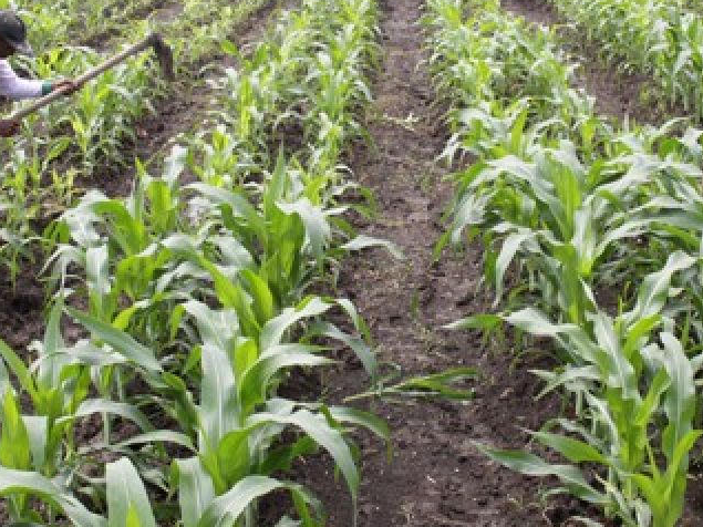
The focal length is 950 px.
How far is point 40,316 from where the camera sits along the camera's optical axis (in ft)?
15.5

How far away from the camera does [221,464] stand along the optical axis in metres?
2.37

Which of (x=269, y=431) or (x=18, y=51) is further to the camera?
(x=18, y=51)

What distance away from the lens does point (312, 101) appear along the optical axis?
7195mm

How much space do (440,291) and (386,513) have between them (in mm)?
1796

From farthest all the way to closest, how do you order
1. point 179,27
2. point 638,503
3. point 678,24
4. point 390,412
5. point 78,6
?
point 78,6 → point 179,27 → point 678,24 → point 390,412 → point 638,503

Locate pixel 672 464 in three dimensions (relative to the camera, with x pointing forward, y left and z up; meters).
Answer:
(2.44, -0.84, -0.53)

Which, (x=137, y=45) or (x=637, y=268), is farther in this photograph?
(x=137, y=45)

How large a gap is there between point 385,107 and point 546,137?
2.70m

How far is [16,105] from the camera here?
778cm

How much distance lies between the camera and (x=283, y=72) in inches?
285

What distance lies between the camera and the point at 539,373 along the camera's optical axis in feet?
10.6

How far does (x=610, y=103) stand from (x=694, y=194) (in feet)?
14.9

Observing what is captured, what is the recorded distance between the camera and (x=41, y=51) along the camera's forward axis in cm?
940

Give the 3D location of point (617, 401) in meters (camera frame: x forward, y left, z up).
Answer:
(2.67, -0.76, -0.39)

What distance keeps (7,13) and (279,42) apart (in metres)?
4.78

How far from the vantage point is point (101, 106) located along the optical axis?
6.47 metres

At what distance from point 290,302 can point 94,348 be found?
3.20 feet

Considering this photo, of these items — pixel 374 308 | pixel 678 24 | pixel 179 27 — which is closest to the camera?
pixel 374 308

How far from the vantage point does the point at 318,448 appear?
347 cm

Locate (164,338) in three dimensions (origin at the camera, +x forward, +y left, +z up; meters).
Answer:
(3.74, 0.73, -0.29)

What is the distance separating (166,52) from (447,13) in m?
3.28

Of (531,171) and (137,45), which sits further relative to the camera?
(137,45)
